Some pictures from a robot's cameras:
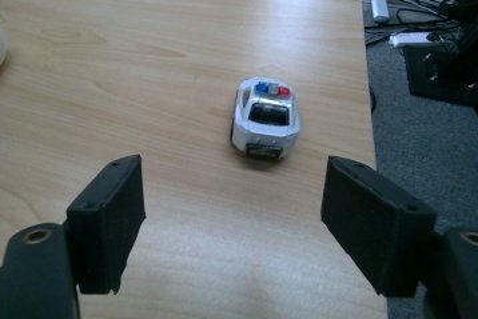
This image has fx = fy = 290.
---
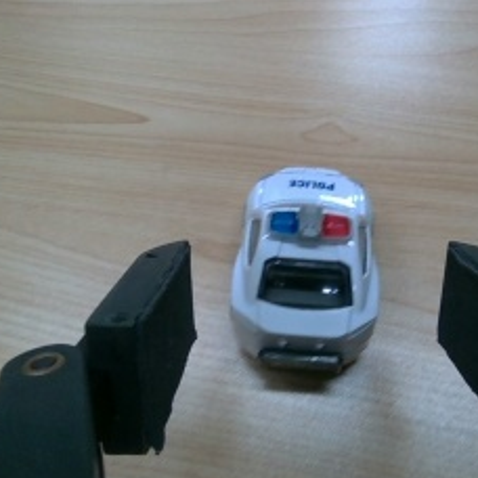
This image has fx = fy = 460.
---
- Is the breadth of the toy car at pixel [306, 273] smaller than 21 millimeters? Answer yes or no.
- no
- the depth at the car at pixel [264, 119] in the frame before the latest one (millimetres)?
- 173 millimeters
